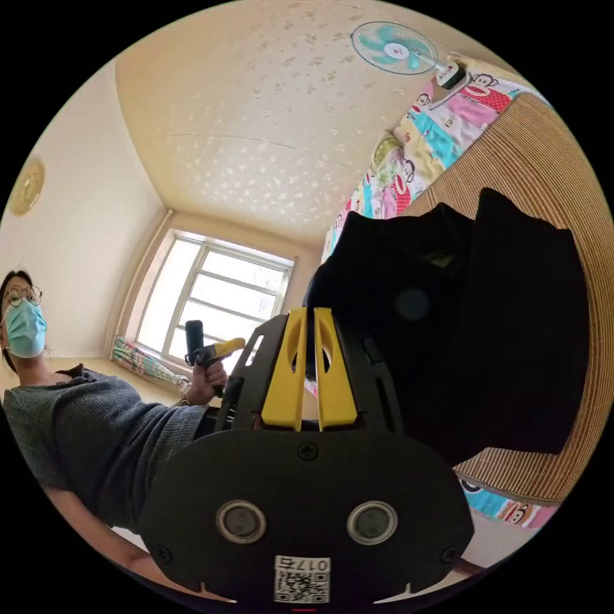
Distance from camera: which is greater, the surface at [352, 178] or the surface at [262, 261]?
Answer:
surface at [262, 261]
What distance separates the surface at [193, 248] from the camera in metres? Leave out the unit.
Answer:
2.20
What distance is there between the surface at [192, 224] and the surface at [207, 264] in metres? Leave out the unit.
Answer:
0.63
What's the distance between the surface at [262, 261] and the surface at [193, 248] in metres? Leave out the unit.
Answer:
1.07
